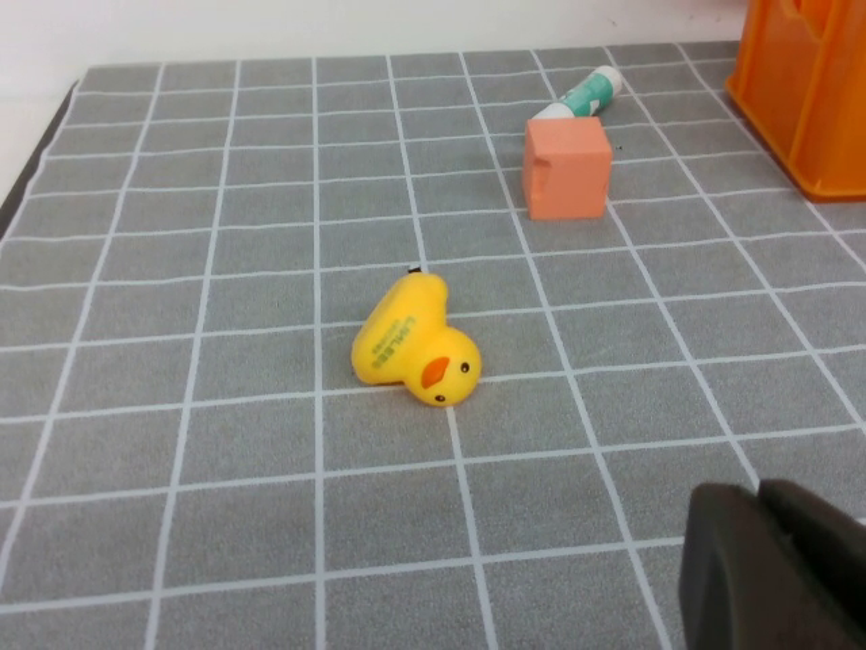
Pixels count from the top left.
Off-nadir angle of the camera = 50°
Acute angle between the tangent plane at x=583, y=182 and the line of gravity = 1°
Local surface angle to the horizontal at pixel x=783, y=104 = 89°
